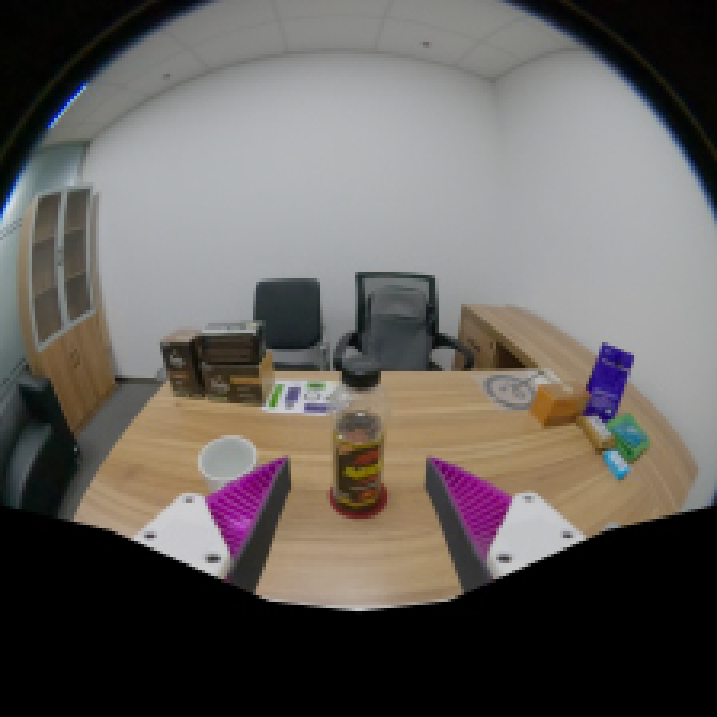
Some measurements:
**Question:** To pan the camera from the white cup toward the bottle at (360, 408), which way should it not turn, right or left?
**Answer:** left

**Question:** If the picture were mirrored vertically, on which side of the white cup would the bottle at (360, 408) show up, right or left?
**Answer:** right

